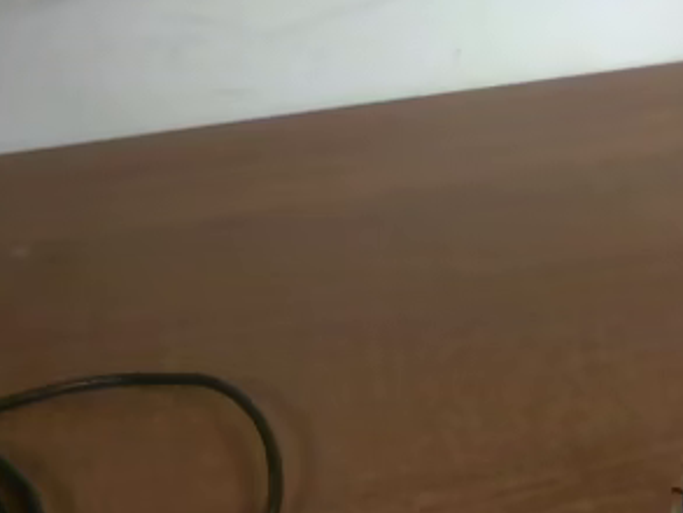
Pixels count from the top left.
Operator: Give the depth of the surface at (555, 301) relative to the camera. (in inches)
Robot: I'd estimate 15.0 inches.
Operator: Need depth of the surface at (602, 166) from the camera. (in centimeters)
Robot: It's 48.9 centimeters away.
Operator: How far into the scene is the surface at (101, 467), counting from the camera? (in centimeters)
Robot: The camera is 32.8 centimeters from the surface at (101, 467).
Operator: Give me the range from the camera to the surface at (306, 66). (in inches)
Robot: Roughly 23.8 inches from the viewpoint.
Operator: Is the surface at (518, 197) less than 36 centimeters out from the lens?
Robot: No
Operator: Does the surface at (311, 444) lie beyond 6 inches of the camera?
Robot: Yes
